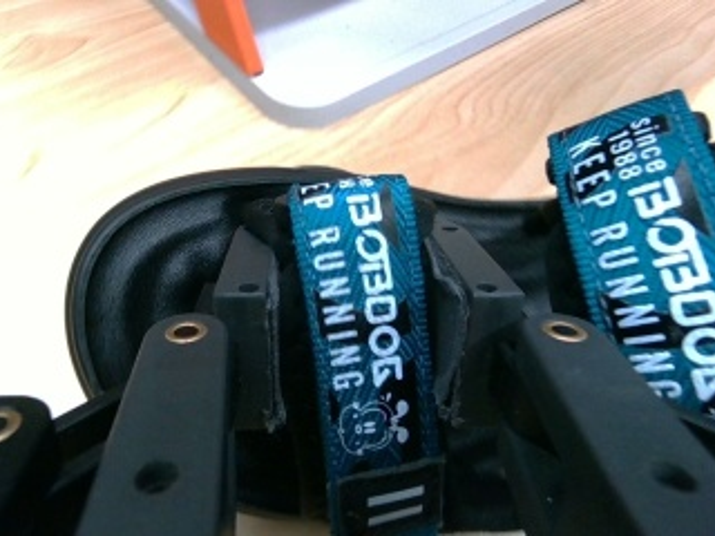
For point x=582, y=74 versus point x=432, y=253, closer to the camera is point x=432, y=253.
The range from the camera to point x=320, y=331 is 9 centimetres.
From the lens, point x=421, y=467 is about 9 centimetres away.
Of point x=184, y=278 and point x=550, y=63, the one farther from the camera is point x=550, y=63.
